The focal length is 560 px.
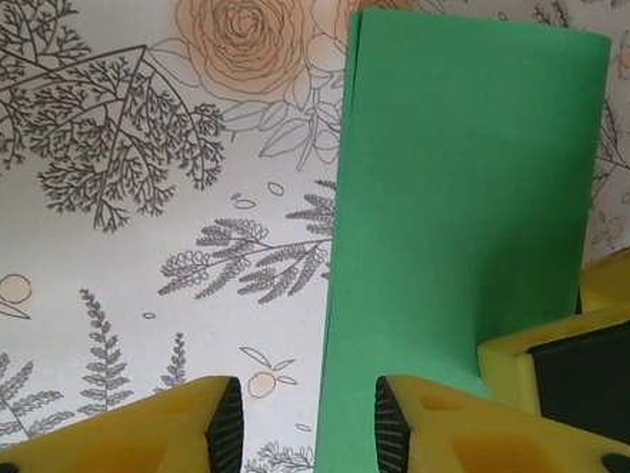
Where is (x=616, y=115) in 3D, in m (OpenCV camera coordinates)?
(0.121, -0.049, 0.223)

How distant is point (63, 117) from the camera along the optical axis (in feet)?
0.433

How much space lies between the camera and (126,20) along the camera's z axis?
13.5 centimetres

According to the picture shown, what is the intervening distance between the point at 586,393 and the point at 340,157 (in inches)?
3.53

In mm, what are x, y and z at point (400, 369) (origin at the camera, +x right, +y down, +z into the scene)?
(28, 43, 184)

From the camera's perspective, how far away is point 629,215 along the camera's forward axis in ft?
0.771

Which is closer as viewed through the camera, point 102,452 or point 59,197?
point 102,452

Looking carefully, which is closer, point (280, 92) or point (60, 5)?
point (60, 5)

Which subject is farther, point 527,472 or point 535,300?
point 535,300

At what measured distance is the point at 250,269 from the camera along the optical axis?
0.527 ft

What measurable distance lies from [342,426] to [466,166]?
0.091m

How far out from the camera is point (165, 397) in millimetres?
82

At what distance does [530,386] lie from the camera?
149mm

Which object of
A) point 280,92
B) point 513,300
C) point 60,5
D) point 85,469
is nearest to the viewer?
point 85,469

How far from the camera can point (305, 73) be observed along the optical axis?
159mm

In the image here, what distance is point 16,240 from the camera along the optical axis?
132 millimetres

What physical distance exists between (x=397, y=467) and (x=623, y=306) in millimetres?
92

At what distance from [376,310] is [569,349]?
0.058 meters

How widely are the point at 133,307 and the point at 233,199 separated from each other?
3.9 centimetres

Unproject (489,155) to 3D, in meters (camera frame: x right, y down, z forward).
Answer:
(0.055, -0.026, 0.174)

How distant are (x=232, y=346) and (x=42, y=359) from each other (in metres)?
0.050

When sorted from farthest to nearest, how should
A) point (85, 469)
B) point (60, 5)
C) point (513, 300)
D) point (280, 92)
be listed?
point (513, 300) → point (280, 92) → point (60, 5) → point (85, 469)

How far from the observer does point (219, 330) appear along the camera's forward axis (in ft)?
0.523
